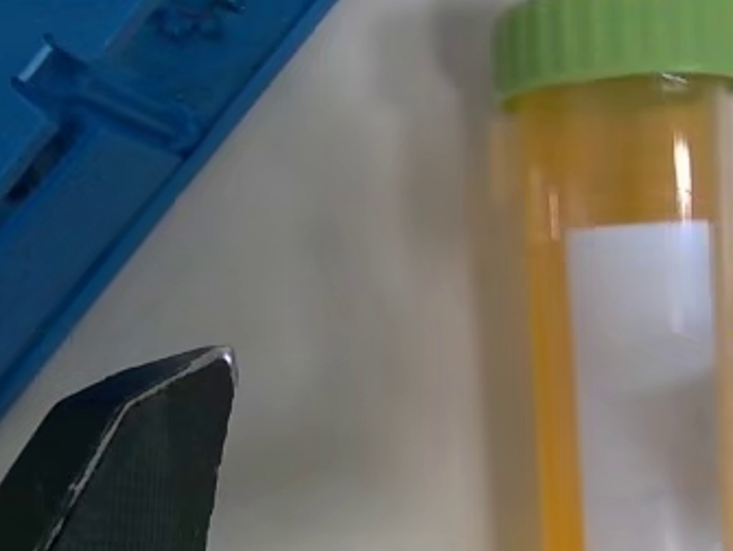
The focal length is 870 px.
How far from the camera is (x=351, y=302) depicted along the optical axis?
144 mm

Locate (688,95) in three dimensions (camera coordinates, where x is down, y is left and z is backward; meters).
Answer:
(-0.024, -0.042, -0.110)

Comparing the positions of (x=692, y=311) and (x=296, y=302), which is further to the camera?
(x=296, y=302)

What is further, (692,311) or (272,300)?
(272,300)

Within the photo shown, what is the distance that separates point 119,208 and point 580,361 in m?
0.07

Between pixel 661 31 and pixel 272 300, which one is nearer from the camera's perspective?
pixel 661 31

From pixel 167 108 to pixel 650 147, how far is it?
0.07 metres

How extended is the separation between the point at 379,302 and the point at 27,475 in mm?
78

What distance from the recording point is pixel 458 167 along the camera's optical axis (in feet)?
0.46

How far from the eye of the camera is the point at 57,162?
11.4cm

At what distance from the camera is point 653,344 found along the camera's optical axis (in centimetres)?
11.0

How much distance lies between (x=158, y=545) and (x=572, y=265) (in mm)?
63

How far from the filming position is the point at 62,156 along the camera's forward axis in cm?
11.4

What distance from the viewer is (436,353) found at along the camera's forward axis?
14.1 centimetres

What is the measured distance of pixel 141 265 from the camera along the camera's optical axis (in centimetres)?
15.1

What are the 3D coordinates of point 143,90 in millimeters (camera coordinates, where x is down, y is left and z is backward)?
(-26, 31, -128)

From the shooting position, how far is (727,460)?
0.375 feet
